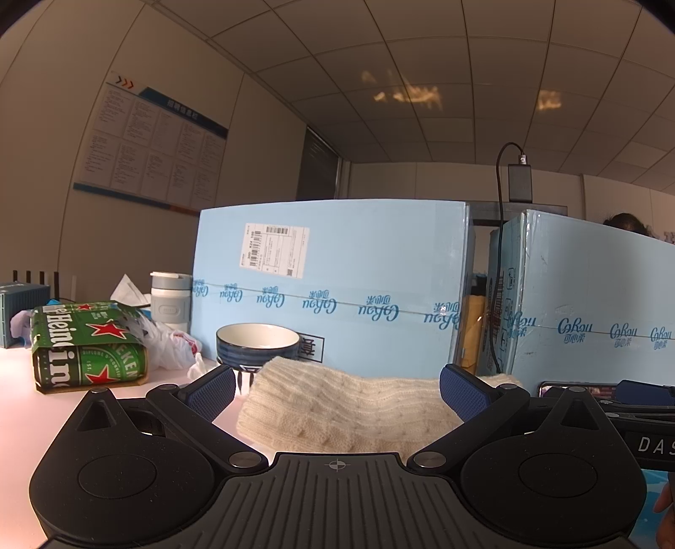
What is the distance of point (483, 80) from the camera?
1969mm

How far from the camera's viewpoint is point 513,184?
397 millimetres

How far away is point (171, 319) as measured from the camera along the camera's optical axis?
51.2cm

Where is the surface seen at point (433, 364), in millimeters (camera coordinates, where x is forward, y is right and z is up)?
(354, 112, -86)

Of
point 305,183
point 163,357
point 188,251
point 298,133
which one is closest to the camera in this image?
point 163,357

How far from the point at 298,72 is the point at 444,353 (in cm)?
277.9

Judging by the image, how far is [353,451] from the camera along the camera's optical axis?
188 mm

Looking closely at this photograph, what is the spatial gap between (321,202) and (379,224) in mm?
95

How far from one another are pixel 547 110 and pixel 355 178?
2860 mm

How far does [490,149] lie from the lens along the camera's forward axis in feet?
10.55

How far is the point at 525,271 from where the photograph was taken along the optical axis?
320 millimetres

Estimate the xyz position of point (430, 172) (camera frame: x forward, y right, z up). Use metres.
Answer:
(3.965, 1.242, 1.609)

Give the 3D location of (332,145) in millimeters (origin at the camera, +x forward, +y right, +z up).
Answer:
(3819, -89, 1909)

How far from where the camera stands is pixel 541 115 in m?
2.19

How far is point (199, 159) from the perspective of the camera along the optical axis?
6.645 feet

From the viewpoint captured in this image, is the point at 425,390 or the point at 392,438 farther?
the point at 425,390

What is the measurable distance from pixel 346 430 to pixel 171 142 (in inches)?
87.66

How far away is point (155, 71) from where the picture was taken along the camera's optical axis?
1456 mm

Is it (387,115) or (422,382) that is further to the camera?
(387,115)

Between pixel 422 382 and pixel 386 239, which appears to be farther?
pixel 386 239

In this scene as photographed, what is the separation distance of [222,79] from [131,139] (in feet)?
3.35

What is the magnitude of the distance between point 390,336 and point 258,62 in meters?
2.72

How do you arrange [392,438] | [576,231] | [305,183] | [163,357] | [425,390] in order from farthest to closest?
[305,183] > [163,357] > [576,231] > [425,390] > [392,438]
